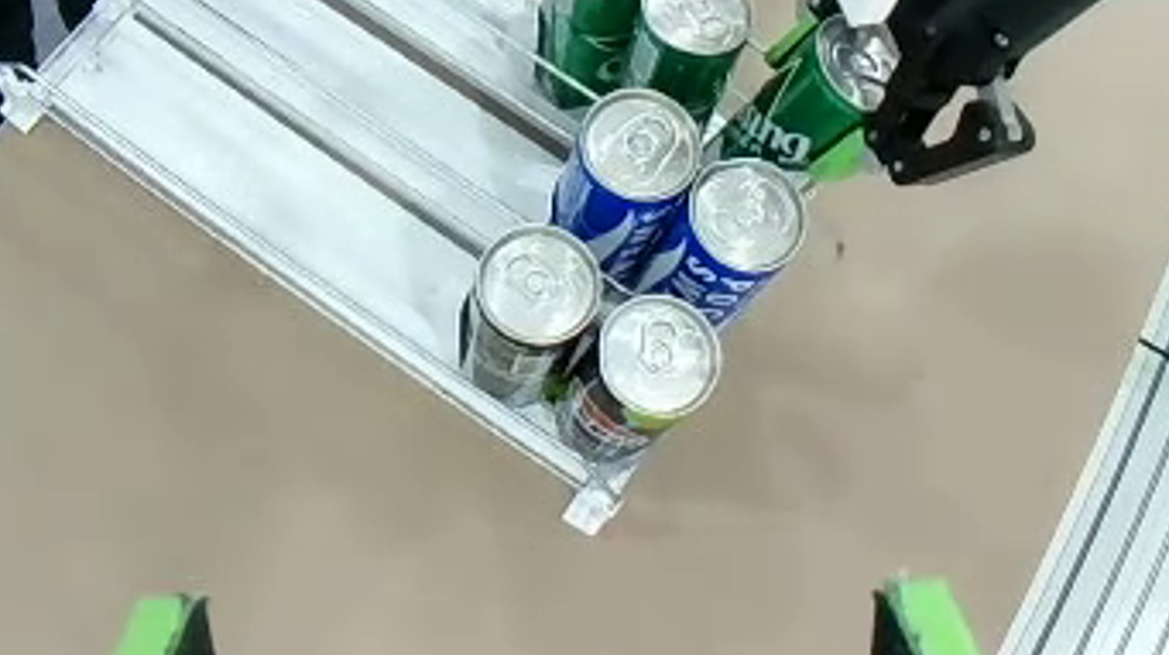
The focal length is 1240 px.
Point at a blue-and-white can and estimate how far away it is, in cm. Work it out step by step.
Location: (635, 156)
Opposite edges: (575, 153), (677, 209)
Apparent span = sqrt((677 - 575)^2 + (209 - 153)^2) = 116 px
Real span: about 4.8 cm
Depth = focal length * real span / apparent span = 1240 * 4.8 / 116 = 51.3 cm
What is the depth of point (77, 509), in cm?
55.8
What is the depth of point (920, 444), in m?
0.634
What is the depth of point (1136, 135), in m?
0.727
